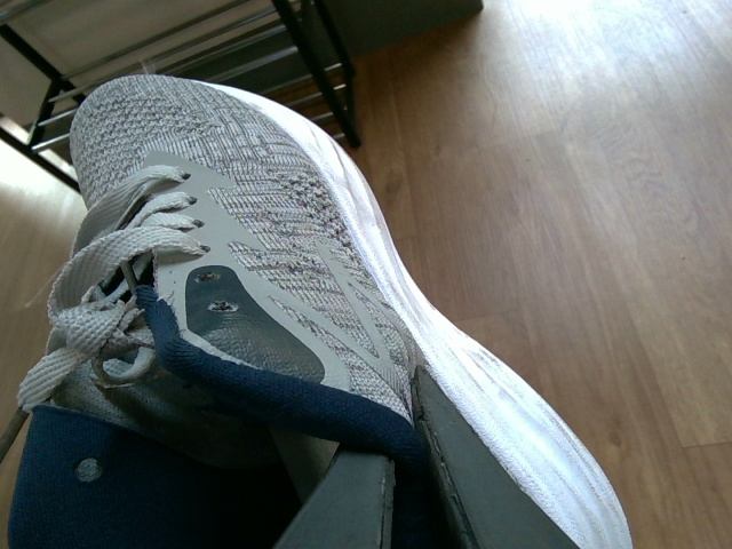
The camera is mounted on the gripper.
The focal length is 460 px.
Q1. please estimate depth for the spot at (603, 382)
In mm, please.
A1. 520

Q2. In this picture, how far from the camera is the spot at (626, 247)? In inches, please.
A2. 22.5

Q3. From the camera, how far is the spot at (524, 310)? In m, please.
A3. 0.579

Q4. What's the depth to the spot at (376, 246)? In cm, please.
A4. 15.4

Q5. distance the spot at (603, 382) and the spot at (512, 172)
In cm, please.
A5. 31.9

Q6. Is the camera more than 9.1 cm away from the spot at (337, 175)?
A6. Yes.

